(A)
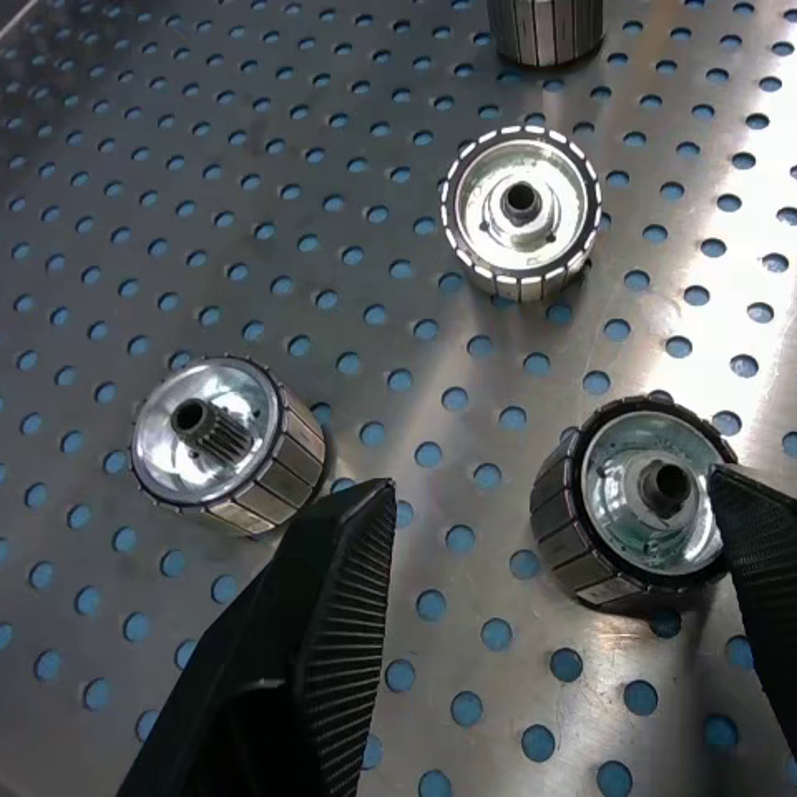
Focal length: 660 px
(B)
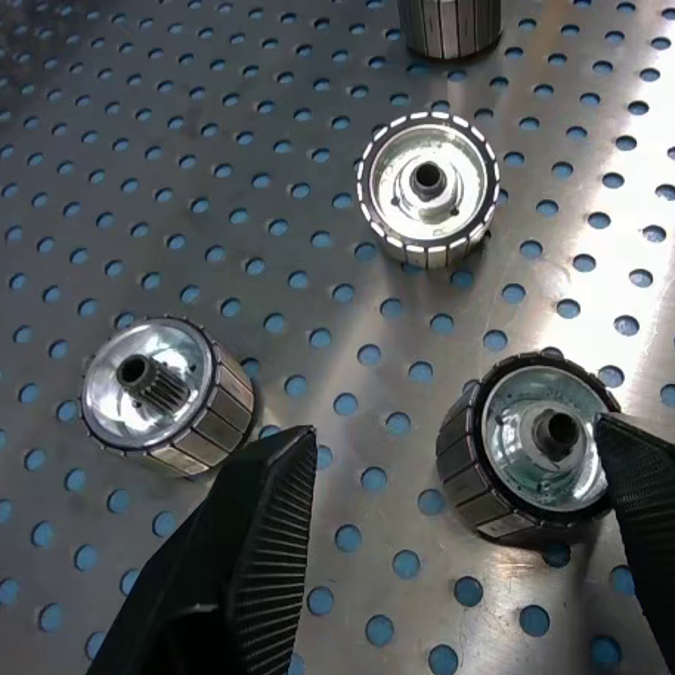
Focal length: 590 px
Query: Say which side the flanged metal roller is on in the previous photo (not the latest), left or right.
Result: Left.
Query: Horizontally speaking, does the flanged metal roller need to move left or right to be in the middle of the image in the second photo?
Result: Right.
